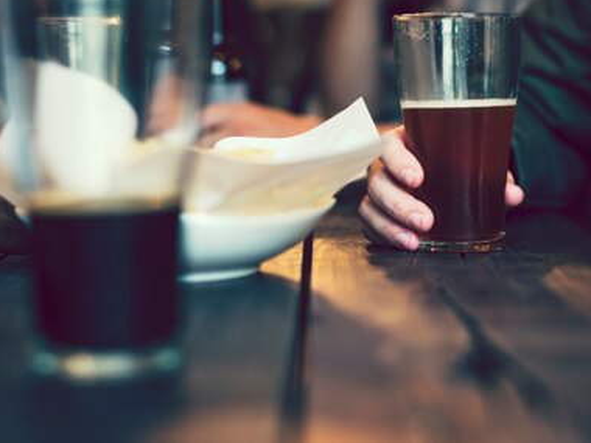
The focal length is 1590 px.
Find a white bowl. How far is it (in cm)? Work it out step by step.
Pixel: (240, 241)
Edge pixels: (181, 258), (333, 204)
Size in pixels = √((333 − 181)² + (258 − 204)²) = 161 px
Physical size ≈ 8.5 cm
Distance from the camera = focal length × physical size ÷ size in pixels = 1590 × 8.5 ÷ 161 = 83.9 cm
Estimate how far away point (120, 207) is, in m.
0.701
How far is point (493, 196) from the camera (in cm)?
97.0
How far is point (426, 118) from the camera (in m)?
0.971
